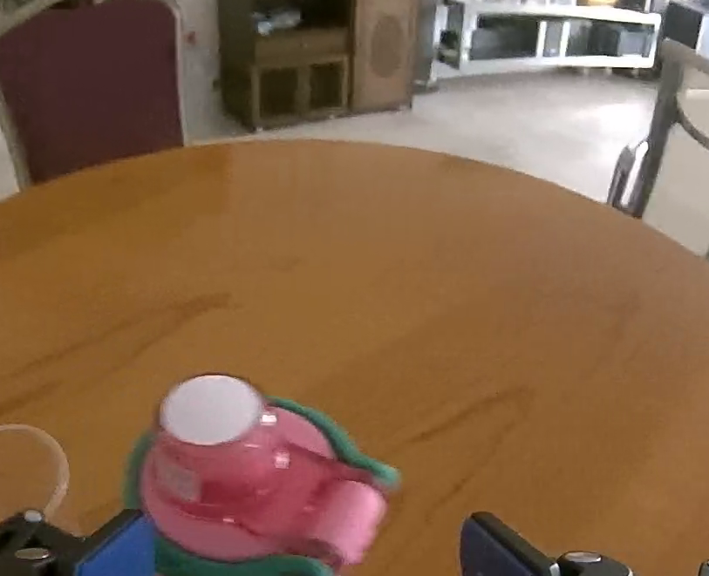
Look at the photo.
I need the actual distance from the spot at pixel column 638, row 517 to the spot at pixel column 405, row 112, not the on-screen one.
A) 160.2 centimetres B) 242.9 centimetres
B
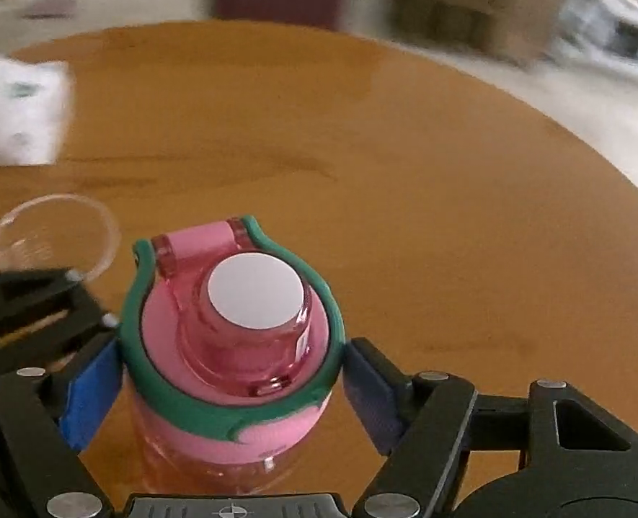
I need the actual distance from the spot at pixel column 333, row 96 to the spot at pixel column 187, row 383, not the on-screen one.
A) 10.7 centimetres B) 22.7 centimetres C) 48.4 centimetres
C
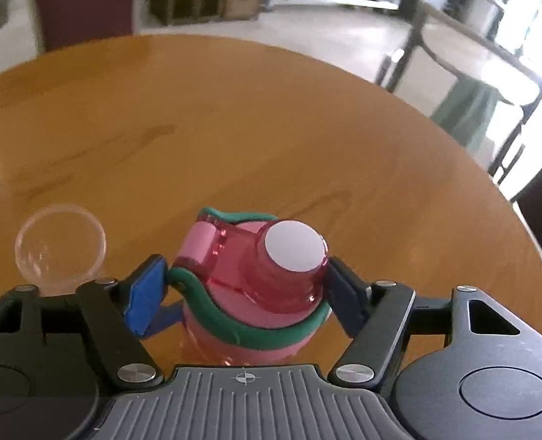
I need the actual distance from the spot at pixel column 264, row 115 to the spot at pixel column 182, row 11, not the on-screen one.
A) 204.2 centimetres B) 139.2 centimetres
A
